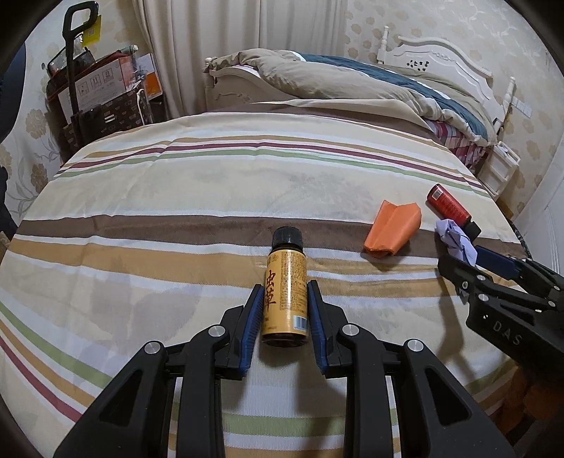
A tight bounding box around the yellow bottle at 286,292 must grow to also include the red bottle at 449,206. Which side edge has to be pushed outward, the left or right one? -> Right
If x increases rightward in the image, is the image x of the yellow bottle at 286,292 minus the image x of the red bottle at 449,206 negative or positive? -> Negative
